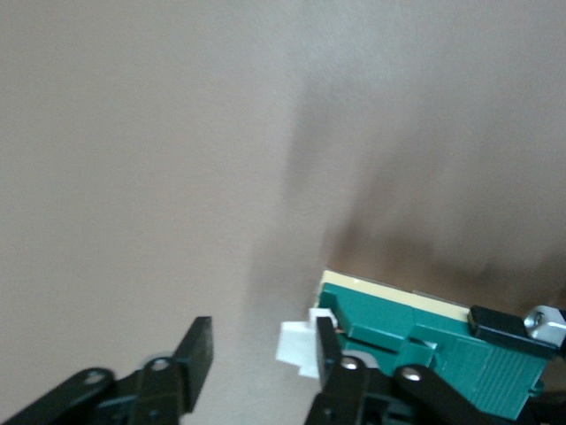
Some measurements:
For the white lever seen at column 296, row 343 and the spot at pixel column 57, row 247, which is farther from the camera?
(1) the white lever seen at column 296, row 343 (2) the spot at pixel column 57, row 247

2

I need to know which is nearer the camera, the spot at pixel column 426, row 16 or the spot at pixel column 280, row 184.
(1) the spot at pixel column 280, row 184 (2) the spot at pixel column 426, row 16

2

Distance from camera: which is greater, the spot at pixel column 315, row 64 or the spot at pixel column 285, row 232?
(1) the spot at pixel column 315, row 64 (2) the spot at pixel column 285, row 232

2

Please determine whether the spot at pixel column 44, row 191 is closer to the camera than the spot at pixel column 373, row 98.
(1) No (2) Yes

1

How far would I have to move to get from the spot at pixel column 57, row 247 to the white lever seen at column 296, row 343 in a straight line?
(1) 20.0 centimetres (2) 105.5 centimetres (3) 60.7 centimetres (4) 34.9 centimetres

1

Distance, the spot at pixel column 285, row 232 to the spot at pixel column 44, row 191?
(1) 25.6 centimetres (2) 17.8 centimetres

2

